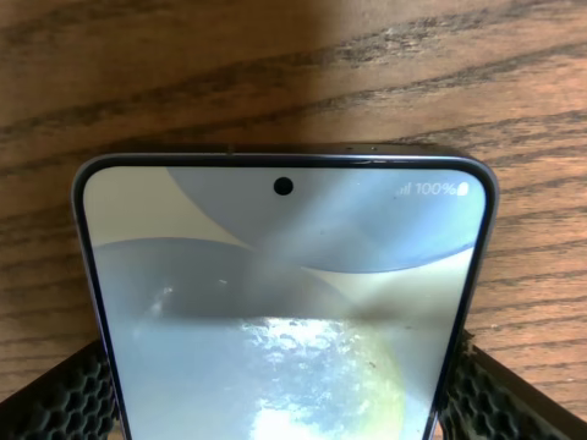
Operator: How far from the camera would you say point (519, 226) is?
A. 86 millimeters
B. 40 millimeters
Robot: A
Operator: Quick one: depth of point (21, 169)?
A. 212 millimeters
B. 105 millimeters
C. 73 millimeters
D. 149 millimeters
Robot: C
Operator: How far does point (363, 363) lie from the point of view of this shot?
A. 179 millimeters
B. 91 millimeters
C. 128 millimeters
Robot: B
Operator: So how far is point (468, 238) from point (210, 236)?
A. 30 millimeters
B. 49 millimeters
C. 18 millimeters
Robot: B
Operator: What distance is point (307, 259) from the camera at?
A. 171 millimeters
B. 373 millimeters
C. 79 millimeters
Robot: C
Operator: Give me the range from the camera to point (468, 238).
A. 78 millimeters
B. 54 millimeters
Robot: A
